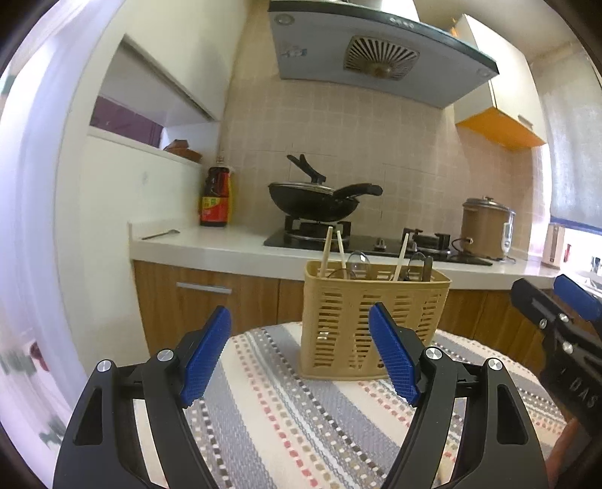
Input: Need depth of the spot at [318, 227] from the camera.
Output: 74.5 cm
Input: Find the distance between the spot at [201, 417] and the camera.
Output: 18.3 cm
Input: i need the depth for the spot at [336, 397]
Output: 23.7 cm
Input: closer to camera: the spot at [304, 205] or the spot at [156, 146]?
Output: The spot at [304, 205]
